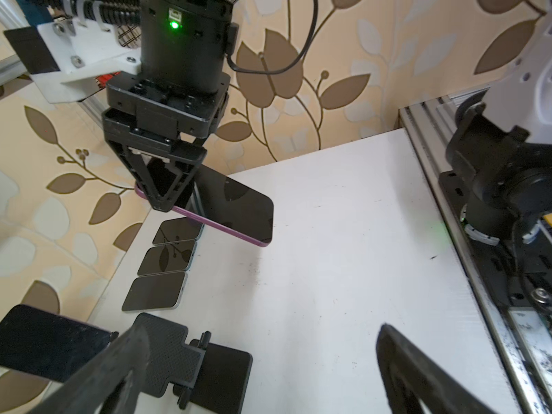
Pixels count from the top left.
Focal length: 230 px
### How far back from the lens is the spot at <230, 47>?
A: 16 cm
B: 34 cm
A: 16 cm

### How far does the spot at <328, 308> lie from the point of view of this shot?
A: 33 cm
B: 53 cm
A: 33 cm

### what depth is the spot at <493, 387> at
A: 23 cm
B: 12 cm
A: 23 cm

